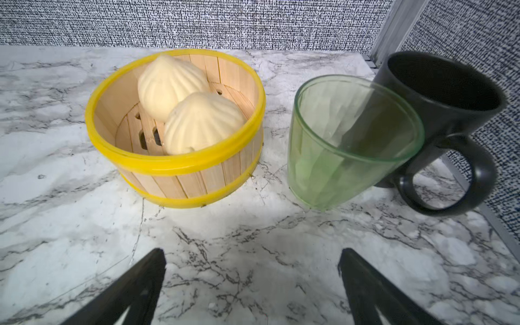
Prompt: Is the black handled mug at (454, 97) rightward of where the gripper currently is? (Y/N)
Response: Y.

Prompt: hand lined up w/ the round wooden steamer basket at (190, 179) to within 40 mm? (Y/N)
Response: N.

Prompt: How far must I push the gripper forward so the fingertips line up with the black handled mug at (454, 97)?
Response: 10.9 cm.

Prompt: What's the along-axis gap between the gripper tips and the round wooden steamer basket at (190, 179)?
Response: 6.0 cm.

